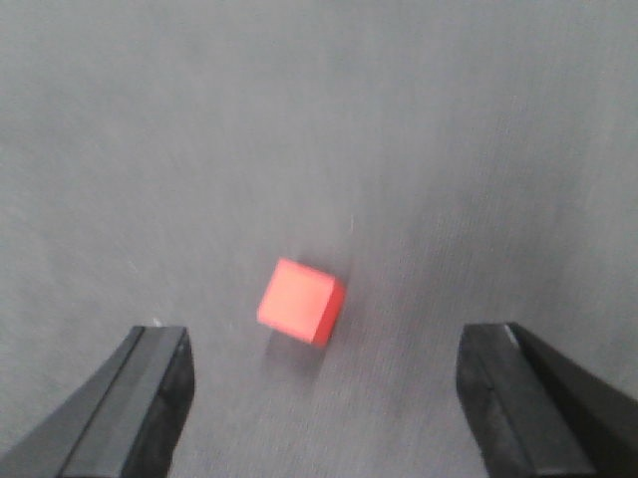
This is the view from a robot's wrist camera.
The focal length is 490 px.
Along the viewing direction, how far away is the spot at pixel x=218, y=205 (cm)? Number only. 35
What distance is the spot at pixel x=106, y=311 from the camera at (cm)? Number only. 33
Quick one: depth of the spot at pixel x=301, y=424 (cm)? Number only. 29
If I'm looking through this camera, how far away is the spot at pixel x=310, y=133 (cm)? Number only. 35
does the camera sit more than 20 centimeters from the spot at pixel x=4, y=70 Yes.
